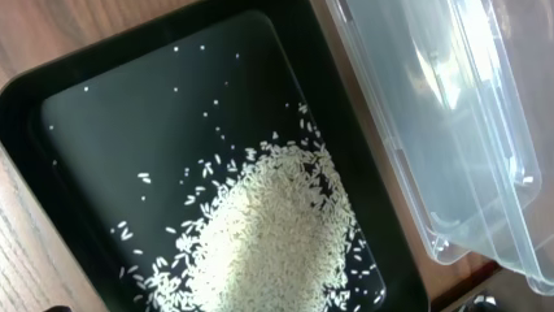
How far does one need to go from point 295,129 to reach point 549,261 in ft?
0.632

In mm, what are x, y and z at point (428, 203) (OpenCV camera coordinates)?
(122, 38, 341)

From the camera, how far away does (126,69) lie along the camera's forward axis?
0.840ft

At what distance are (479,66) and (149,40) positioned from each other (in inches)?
7.48

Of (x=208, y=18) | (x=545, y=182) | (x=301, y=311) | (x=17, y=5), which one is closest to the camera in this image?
(x=17, y=5)

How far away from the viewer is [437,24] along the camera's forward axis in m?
0.246

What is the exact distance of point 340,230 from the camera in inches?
12.56

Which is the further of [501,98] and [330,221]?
[501,98]

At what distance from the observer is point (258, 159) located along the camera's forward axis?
0.954ft

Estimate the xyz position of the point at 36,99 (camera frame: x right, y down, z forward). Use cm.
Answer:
(-13.6, -3.2, 23.7)

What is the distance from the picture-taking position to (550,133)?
34.2 cm

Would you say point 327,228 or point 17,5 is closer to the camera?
point 17,5

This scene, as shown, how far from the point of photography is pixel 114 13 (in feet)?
0.826

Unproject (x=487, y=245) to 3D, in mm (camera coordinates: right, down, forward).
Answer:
(150, 64, 301)

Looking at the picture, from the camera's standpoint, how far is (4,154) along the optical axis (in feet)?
0.761

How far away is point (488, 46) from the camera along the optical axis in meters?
0.371

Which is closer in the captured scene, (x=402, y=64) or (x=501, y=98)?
(x=402, y=64)

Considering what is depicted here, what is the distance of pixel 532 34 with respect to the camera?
32.3 centimetres

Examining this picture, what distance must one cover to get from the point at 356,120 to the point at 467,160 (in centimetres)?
8.1

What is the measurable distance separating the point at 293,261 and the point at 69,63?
0.641 feet

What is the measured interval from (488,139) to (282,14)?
152 millimetres

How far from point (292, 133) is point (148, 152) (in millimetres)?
99

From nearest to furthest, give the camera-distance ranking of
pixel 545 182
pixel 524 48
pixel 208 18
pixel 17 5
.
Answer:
pixel 17 5, pixel 208 18, pixel 524 48, pixel 545 182
